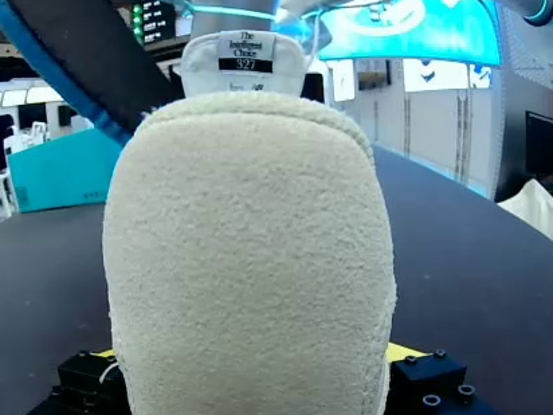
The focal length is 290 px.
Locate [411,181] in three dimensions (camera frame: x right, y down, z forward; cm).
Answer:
(24.4, -5.0, 47.4)

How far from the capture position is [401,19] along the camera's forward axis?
45.32 inches

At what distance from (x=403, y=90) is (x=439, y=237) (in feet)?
15.909

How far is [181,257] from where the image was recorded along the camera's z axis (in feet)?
0.140

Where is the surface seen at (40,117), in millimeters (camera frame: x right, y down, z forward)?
(-5027, -2103, 4351)

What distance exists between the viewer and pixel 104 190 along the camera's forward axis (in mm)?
444

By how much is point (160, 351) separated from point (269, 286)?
2.2cm

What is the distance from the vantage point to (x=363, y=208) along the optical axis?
0.156 ft

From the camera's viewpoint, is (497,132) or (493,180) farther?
(493,180)

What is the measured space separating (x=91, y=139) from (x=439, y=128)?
13.951 feet

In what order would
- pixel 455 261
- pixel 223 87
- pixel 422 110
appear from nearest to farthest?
pixel 223 87 → pixel 455 261 → pixel 422 110

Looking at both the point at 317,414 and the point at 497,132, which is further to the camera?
the point at 497,132

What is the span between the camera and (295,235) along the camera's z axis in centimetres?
4.4

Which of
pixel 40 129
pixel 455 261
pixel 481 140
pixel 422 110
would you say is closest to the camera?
pixel 455 261

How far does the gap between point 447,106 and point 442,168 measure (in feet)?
2.958

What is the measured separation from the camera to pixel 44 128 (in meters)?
4.454

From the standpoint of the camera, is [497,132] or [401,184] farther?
[497,132]

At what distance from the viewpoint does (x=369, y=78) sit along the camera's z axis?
4757mm

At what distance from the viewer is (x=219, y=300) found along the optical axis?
42 mm

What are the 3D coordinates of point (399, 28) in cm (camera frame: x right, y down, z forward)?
(64.9, -95.0, 117.9)

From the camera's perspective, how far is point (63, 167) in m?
0.424

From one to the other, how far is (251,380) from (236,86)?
0.160m
